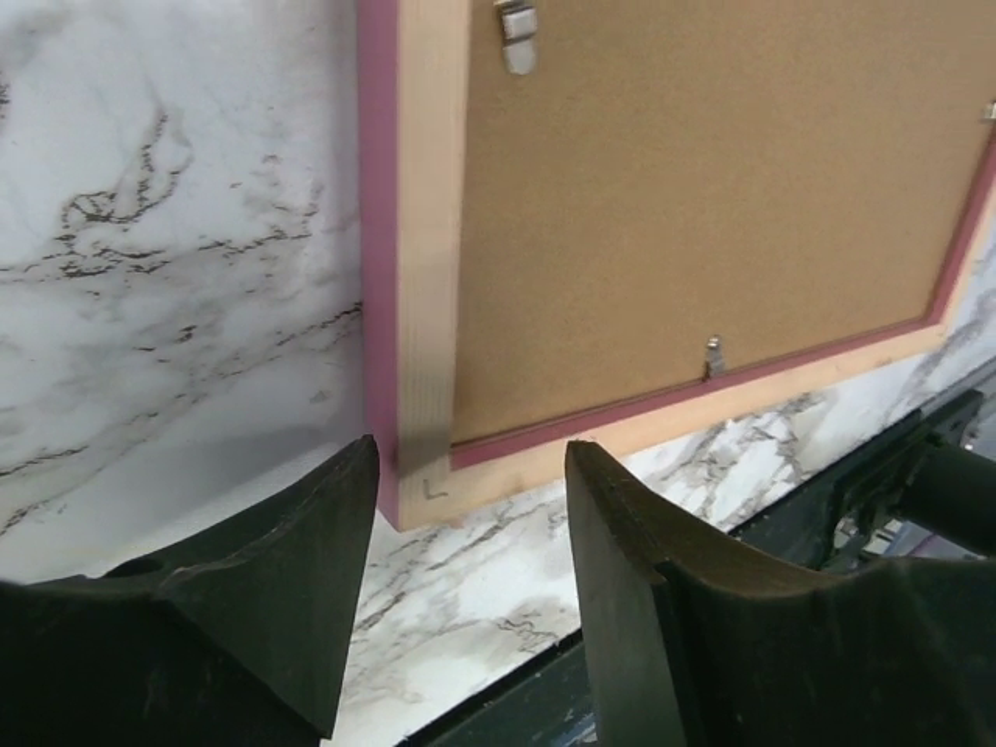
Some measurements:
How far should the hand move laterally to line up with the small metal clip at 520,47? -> right by 1.1 cm
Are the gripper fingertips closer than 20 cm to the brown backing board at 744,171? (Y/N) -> Y
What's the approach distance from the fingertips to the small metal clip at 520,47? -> 6.5 cm
